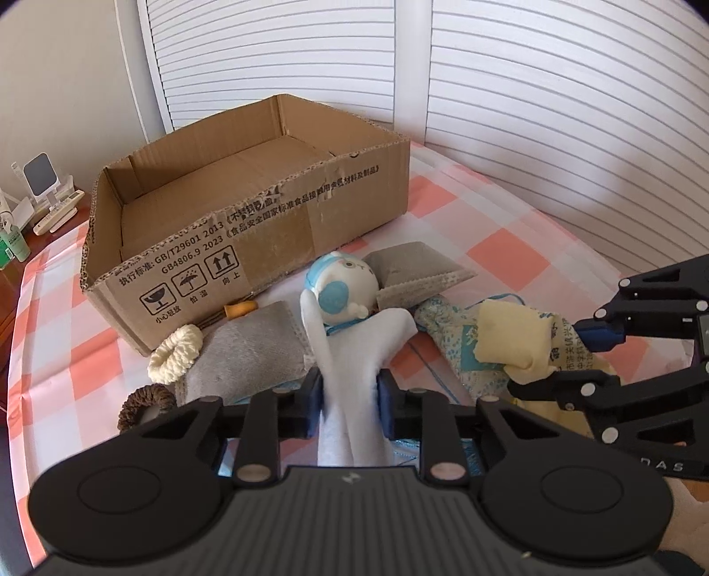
Need the farther of the white cloth at (x=355, y=355) and the open cardboard box at (x=248, y=213) from the camera. The open cardboard box
What is the distance between the camera and the grey cloth at (x=248, y=350)? Approx. 189 millimetres
Tell me which of the round blue-and-white plush toy at (x=341, y=290) and the spot at (x=119, y=338) sits nearer to the lens. The round blue-and-white plush toy at (x=341, y=290)
Which of the spot at (x=399, y=234) and the spot at (x=432, y=431) is at the front, depth-wise? The spot at (x=432, y=431)
camera to the blue-patterned pouch at (x=448, y=328) distance pls Approx. 190 millimetres
depth of the spot at (x=520, y=56) Approx. 277 millimetres
Let me know the depth of the spot at (x=277, y=26). Approx. 430 millimetres
